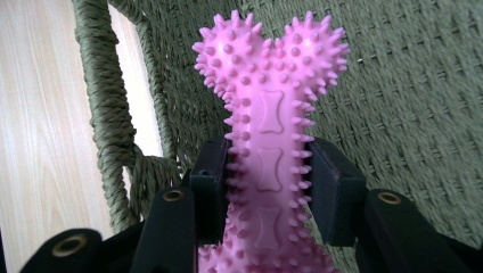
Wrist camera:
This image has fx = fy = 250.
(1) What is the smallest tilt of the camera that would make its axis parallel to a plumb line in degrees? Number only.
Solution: 14
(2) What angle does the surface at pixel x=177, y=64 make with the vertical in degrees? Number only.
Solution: 3
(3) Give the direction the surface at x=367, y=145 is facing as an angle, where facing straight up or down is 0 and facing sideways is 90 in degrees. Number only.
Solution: 2
